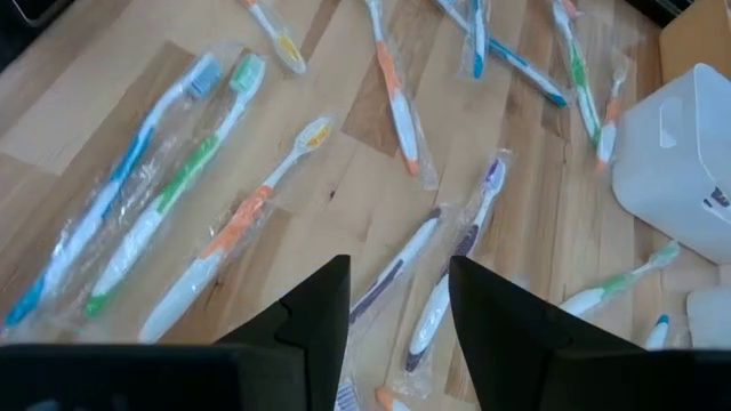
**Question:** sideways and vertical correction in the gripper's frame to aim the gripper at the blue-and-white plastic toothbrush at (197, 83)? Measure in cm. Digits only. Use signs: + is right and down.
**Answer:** -11.9, -4.7

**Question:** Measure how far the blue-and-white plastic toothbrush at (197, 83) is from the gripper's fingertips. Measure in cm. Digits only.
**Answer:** 20.0

